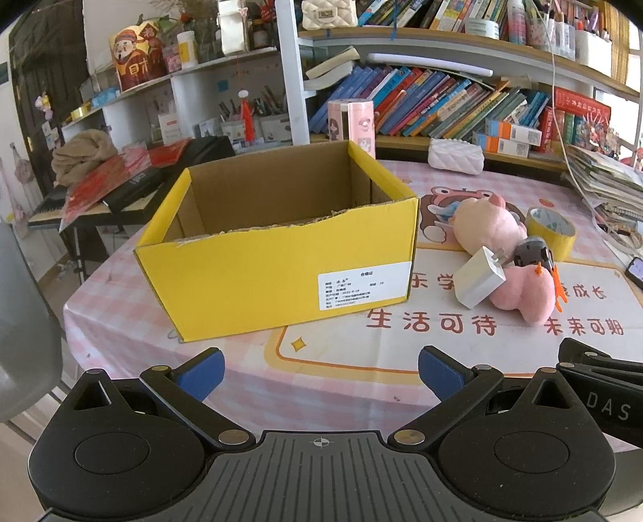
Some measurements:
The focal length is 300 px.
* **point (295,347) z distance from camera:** 0.271 m
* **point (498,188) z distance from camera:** 0.526 m
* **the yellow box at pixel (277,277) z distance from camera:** 0.250 m
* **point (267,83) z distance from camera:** 0.843 m
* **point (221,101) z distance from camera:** 0.922 m
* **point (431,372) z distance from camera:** 0.121 m
